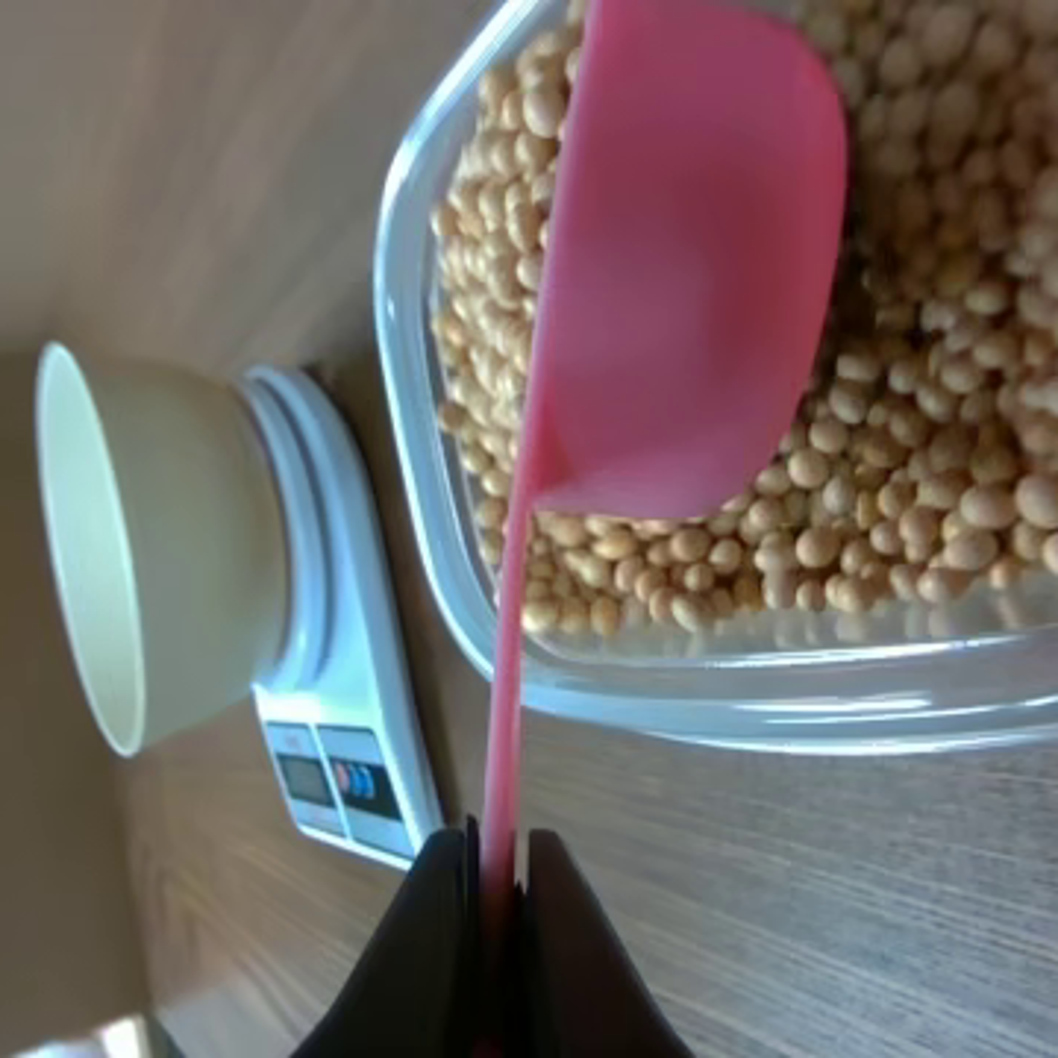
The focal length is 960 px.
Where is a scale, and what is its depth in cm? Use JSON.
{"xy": [336, 703], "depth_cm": 39.4}
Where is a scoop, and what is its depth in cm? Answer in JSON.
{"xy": [700, 180], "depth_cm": 11.0}
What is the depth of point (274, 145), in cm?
42.4
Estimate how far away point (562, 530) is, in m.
0.175
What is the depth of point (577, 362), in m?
0.112
